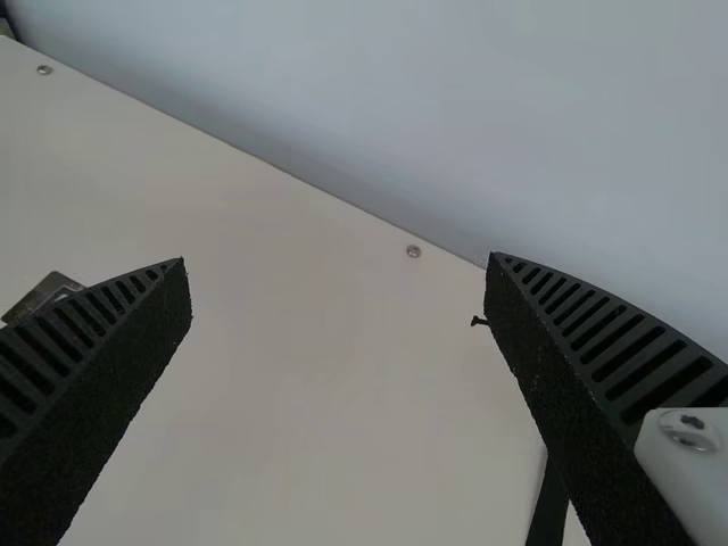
the strip at (549, 505) or point (68, 173) nearer to camera

strip at (549, 505)

Say which is more distant from the camera: point (697, 180) or point (427, 224).

point (427, 224)

For point (470, 48) and point (390, 224), which is farther from the camera?

point (390, 224)

I need the actual distance from the strip at (549, 505) to point (68, 173), not the on-screen one. Give it in mm.

500

From this vantage point, how far off is point (187, 97), in mm?

493

I'd like the distance from the camera to point (530, 108). Give it in mm.

347

